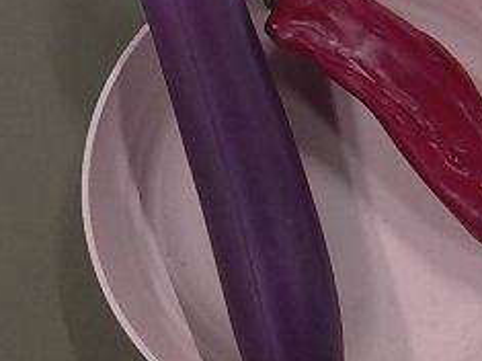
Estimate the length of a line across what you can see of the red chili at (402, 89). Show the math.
True size ≈ 3.5 cm
Edges: (376, 116), (444, 48)
Size in pixels = √((444 − 376)² + (116 − 48)²) = 96 px
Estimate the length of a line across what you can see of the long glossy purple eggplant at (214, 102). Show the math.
True size ≈ 3.8 cm
Edges: (175, 114), (273, 86)
Size in pixels = √((273 − 175)² + (114 − 86)²) = 102 px
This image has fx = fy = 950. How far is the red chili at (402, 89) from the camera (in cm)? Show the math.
Depth = focal length × true size / size in pixels = 950 × 3.5 / 96 = 34.6 cm
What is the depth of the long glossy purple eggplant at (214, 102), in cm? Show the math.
Depth = focal length × true size / size in pixels = 950 × 3.8 / 102 = 35.4 cm
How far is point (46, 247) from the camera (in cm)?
39.6
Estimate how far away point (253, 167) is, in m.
0.341
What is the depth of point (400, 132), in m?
0.352
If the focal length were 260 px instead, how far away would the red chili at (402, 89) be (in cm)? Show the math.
Depth = focal length × true size / size in pixels = 260 × 3.5 / 96 = 9.5 cm
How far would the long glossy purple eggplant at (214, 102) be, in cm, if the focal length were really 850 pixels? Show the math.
Depth = focal length × true size / size in pixels = 850 × 3.8 / 102 = 31.7 cm
